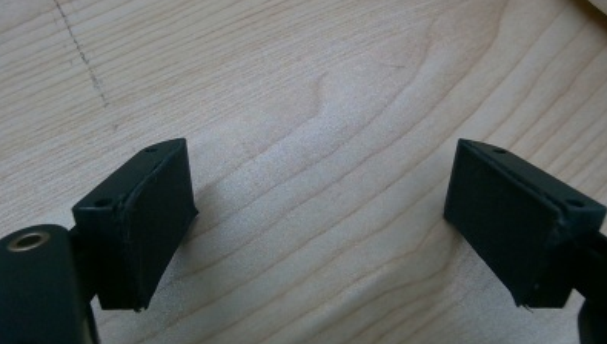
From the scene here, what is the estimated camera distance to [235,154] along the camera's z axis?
110mm

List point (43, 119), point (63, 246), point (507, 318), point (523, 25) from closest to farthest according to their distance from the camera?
point (63, 246)
point (507, 318)
point (43, 119)
point (523, 25)

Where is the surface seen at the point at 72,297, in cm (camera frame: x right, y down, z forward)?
(-3.6, 2.0, 5.1)

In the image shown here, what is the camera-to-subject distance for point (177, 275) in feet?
0.31

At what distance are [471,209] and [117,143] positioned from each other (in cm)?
11.0

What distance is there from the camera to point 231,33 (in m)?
0.13

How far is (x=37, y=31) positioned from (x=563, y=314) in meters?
0.20

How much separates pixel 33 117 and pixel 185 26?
0.208 feet

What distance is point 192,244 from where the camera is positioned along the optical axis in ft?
0.32

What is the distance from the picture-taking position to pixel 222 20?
0.13 meters

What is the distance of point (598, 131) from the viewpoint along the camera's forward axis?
0.386 ft

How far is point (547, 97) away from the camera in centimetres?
12.3

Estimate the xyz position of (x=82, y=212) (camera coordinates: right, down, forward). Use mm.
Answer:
(-41, 8, 61)

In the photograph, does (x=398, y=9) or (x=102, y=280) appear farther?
(x=398, y=9)

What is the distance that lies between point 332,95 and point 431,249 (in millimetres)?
61

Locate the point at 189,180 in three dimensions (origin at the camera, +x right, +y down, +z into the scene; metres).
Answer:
(-0.031, 0.002, 0.092)

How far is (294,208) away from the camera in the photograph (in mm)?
104

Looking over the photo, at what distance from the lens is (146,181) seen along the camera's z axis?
0.233 feet

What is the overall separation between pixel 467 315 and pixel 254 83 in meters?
0.10

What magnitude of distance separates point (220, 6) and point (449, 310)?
138mm

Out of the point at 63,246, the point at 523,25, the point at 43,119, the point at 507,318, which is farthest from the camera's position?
the point at 523,25

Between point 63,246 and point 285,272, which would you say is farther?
point 285,272

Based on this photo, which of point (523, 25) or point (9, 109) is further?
point (523, 25)
